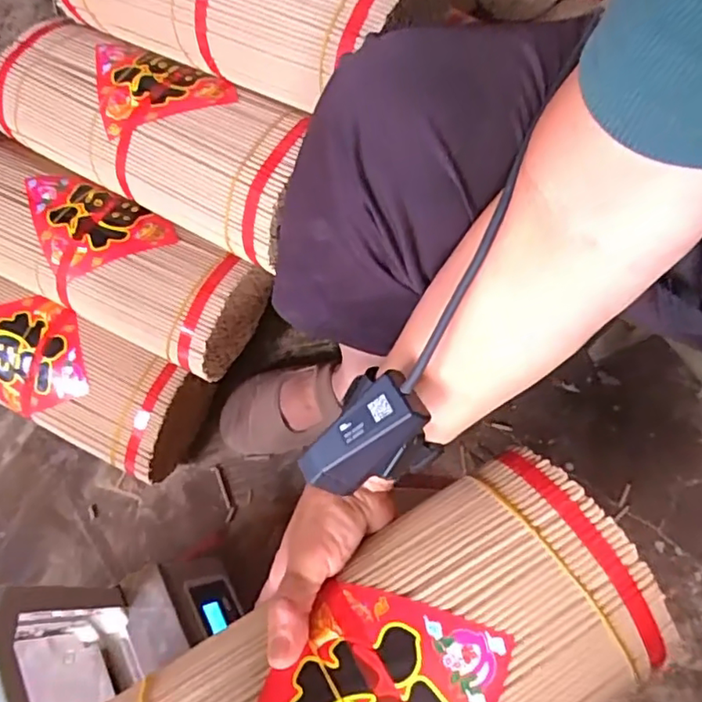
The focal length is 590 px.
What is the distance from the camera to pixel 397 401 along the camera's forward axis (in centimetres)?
29.5

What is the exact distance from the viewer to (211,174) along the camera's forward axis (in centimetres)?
44.2

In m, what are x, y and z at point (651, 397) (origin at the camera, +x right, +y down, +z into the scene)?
(0.353, 0.054, 0.705)

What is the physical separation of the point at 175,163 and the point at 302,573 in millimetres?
316

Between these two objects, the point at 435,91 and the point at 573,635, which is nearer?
the point at 435,91

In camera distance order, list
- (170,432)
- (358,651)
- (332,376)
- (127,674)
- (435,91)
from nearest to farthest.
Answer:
(435,91), (358,651), (127,674), (332,376), (170,432)

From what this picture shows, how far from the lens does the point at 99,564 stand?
1.938 feet

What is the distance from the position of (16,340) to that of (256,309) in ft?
0.771

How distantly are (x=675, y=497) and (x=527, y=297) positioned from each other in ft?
1.710

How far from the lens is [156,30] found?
0.456 m

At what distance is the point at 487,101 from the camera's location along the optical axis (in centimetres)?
25.4

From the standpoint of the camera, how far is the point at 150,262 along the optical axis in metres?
0.492

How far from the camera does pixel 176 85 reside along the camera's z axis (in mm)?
473

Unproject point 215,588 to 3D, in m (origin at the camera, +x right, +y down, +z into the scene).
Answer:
(-0.117, 0.202, 0.510)

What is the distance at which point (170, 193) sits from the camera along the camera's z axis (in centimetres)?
46.8

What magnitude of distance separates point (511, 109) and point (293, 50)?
0.664 feet

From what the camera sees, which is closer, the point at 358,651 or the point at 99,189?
the point at 358,651

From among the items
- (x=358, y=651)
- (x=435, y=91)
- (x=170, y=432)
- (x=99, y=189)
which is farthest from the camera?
(x=170, y=432)

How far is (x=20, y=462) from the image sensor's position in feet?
2.076

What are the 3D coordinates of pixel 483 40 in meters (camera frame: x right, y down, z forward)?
(0.059, -0.138, 0.255)

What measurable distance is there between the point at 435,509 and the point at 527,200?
195 millimetres

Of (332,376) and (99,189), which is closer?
(99,189)

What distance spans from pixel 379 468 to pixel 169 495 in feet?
1.257
